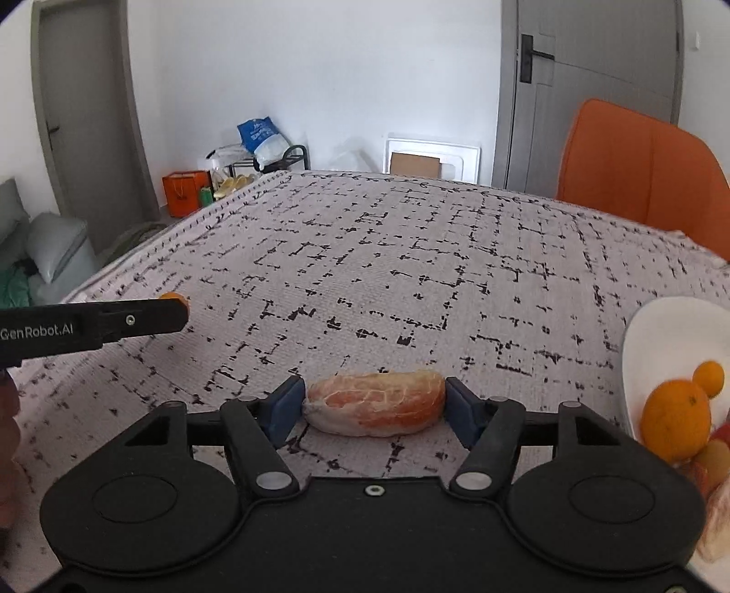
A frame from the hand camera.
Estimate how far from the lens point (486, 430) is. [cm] about 7.7 centimetres
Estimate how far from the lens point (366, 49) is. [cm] about 133.0 centimetres
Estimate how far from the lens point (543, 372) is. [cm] about 17.3 centimetres
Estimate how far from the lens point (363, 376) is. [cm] about 13.7 centimetres
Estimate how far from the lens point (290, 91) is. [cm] about 159.0 centimetres
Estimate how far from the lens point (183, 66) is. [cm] about 162.0 centimetres
